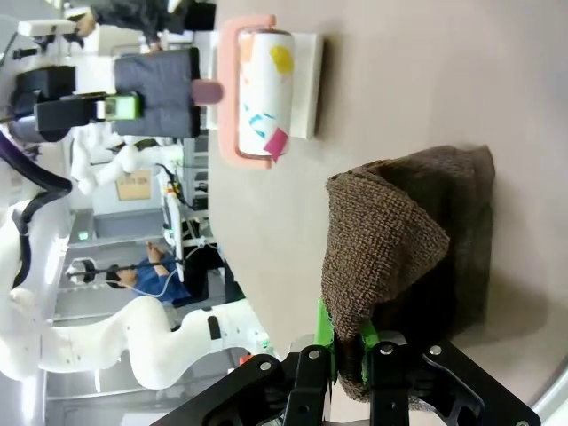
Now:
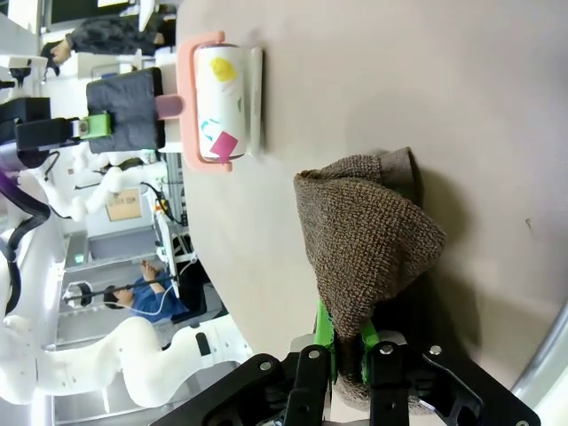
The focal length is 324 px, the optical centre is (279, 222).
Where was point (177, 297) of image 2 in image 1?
[181, 281]
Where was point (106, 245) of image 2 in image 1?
[112, 224]
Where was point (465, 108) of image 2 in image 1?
[539, 115]
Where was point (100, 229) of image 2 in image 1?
[108, 208]
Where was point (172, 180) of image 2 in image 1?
[187, 164]
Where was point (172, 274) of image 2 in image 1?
[178, 258]
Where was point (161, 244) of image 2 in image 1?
[169, 227]
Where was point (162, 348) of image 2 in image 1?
[172, 329]
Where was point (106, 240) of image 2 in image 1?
[112, 219]
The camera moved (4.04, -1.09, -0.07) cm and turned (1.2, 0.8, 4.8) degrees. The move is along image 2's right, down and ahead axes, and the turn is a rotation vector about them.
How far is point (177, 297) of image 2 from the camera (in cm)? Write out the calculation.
Same point in image 1: (181, 281)
Lens distortion: small
Corrected for the turn = (181, 281) rotated by (-1.2, -0.8, -4.8) degrees = (181, 297)
Disparity in x = 181 − 177 = 4 px, too small to triangulate
Depth ≈ 228.7 cm
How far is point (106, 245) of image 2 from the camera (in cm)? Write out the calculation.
Same point in image 1: (112, 224)
Lens distortion: too large to triangulate
Depth ≈ 484.2 cm
